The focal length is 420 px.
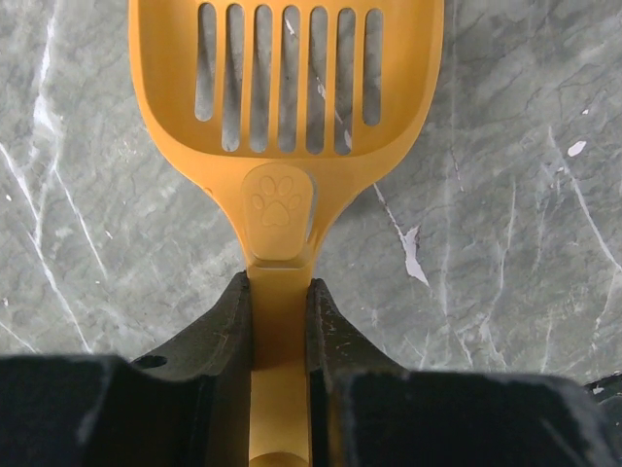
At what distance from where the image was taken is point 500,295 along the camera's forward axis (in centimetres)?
21.4

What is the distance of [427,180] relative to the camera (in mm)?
192

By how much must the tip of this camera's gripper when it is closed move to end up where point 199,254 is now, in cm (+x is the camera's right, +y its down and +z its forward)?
(-4.7, -0.8, 6.0)

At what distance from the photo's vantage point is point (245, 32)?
165mm

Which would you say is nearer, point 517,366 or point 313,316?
point 313,316

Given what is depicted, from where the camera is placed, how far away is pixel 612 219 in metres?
0.197

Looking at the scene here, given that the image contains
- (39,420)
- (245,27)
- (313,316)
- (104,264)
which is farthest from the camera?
(104,264)

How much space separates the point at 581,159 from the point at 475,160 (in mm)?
46

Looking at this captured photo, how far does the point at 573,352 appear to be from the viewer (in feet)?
0.745

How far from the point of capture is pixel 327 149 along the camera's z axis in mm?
177

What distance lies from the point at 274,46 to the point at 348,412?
0.531 ft

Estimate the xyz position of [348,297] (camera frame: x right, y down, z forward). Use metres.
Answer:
(0.019, 0.033, 0.216)

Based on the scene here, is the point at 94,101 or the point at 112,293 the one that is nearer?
the point at 94,101

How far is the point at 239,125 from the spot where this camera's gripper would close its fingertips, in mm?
76

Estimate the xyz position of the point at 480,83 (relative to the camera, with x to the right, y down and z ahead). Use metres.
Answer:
(0.070, -0.062, 0.175)

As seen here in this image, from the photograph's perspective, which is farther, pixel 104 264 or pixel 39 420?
pixel 104 264

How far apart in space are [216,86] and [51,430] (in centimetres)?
15.7

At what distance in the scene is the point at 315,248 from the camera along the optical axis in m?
0.130

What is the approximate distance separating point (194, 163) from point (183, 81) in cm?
4.2

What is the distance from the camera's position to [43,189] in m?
0.197

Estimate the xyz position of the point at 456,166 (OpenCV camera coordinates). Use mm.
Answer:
(65, -30, 189)

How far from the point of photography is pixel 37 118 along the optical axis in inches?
7.25

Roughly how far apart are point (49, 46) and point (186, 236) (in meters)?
0.099

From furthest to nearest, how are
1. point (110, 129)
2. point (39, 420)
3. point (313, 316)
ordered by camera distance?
point (110, 129) > point (313, 316) > point (39, 420)

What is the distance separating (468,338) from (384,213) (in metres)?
0.087

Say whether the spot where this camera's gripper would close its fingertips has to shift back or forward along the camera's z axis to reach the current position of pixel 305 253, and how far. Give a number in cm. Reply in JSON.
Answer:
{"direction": "back", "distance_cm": 2.4}

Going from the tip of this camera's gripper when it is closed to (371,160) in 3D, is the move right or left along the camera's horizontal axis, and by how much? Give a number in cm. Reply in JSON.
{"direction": "right", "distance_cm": 2.9}
